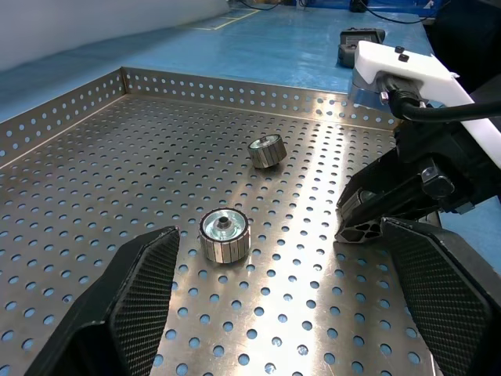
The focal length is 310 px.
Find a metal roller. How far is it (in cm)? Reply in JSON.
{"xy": [225, 230], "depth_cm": 20.8}
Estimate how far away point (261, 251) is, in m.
0.222
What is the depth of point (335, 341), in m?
0.174
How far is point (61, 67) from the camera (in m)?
0.533
